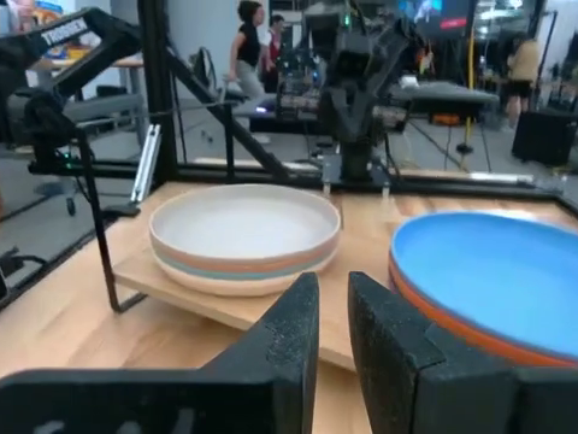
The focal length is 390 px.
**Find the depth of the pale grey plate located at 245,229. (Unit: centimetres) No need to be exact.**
44 centimetres

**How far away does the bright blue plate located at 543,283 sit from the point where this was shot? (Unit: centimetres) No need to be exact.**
31 centimetres

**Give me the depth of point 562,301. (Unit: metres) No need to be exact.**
0.29 metres

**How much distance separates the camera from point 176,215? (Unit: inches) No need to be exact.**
17 inches

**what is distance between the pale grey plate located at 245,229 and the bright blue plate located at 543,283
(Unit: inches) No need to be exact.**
11 inches

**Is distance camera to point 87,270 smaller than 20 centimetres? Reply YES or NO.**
NO

